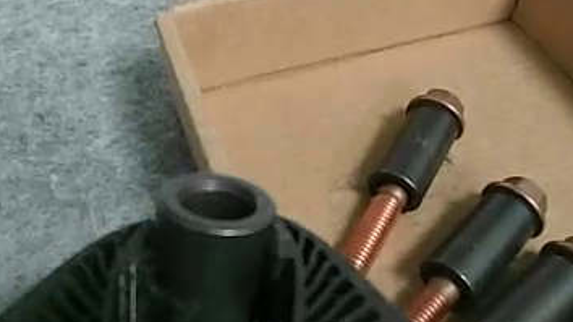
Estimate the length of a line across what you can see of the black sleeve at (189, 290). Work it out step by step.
Physical size ≈ 1.9 cm
Opposite edges: (136, 276), (256, 309)
Apparent size = √((256 − 136)² + (309 − 276)²) = 124 px
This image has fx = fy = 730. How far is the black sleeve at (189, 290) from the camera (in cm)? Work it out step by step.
Distance = focal length × physical size / apparent size = 730 × 1.9 / 124 = 11.2 cm
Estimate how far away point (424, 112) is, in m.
0.24
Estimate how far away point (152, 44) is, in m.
0.29
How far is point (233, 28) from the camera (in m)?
0.26
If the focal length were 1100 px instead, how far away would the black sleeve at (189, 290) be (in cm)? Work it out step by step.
Distance = focal length × physical size / apparent size = 1100 × 1.9 / 124 = 16.9 cm
